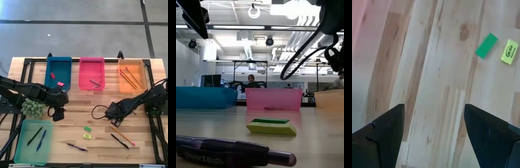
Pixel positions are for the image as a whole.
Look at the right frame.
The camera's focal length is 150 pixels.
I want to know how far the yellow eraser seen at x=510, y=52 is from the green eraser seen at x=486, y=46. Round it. Taking depth into account, the yellow eraser seen at x=510, y=52 and the green eraser seen at x=486, y=46 are 5 cm apart.
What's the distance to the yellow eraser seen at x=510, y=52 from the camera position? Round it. The yellow eraser seen at x=510, y=52 lies at roughly 29 cm from the camera.
